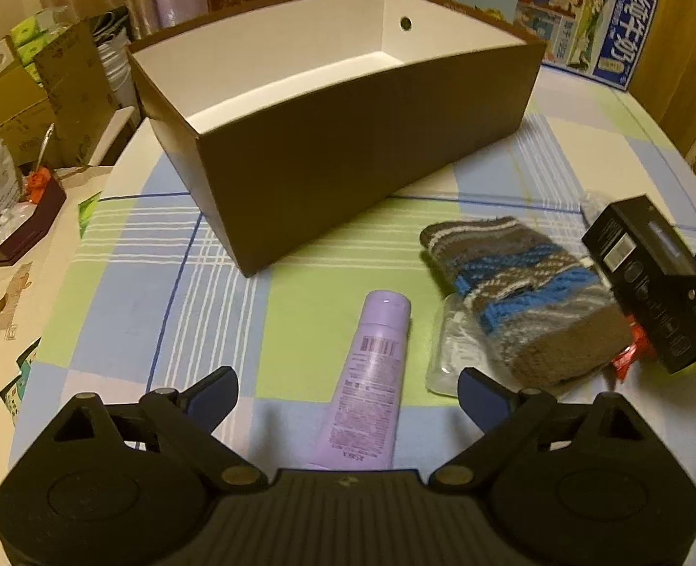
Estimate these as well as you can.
Of pixel 64,256 and pixel 479,314, which one is farther from the camera?
=> pixel 64,256
Along the viewing direction, how far away is pixel 214,173?
=> 0.169 meters
delta depth pixel 341,27 vs pixel 203,59?
=> 0.071 meters
What's the 3D distance pixel 64,256 to pixel 203,59?
=> 0.555 meters
Which lies at the greater depth: pixel 575,8 or pixel 87,340?
=> pixel 575,8
Between pixel 479,314 and pixel 214,173, what's the distance?
=> 0.155 meters
